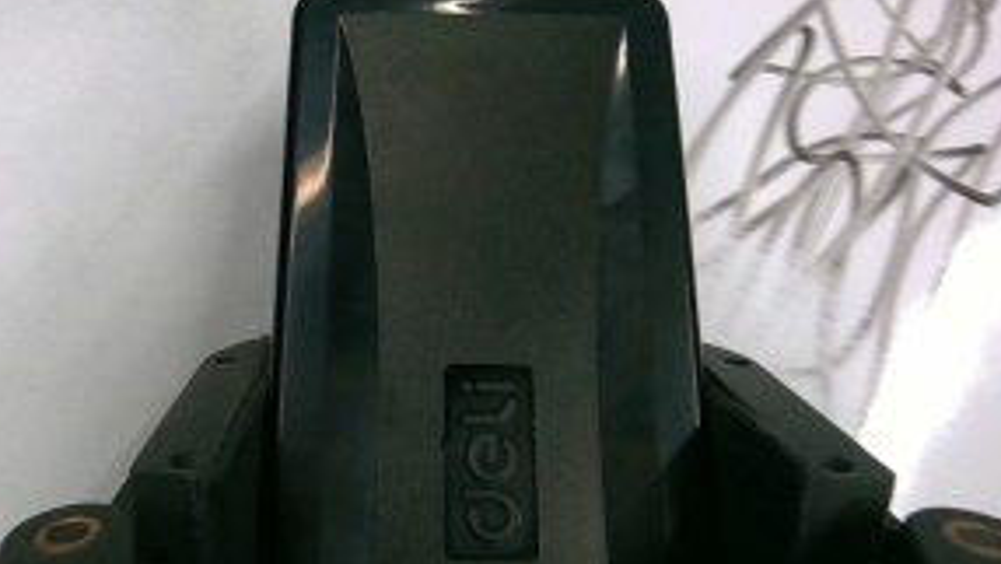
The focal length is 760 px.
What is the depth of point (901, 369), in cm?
11.4
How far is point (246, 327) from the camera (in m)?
0.12
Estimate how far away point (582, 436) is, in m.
0.08
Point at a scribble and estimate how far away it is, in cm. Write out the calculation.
Pixel: (894, 82)
Opposite edges: (750, 57), (987, 205)
Span in the image = √((987 − 750)² + (205 − 57)²) = 279 px
Actual span ≈ 4.4 cm
Distance = focal length × actual span / span in the image = 760 × 4.4 / 279 = 12.0 cm
